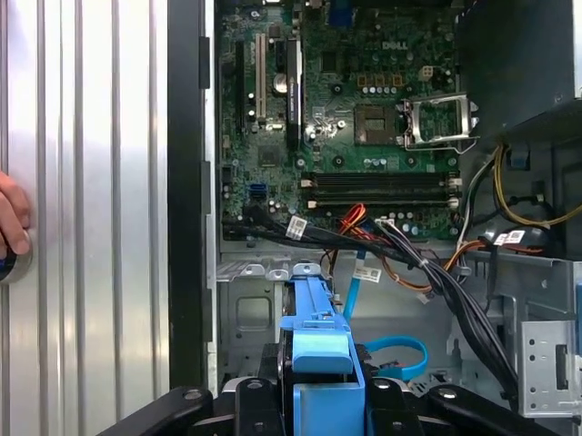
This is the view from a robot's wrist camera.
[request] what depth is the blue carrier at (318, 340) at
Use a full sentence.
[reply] Along the camera's viewing axis, the blue carrier at (318, 340) is 0.116m out.
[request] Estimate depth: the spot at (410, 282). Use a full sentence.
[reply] Judging by eye, the spot at (410, 282) is 0.383m from the camera.
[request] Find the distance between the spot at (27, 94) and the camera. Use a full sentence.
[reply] The photo places the spot at (27, 94) at a depth of 0.384m.
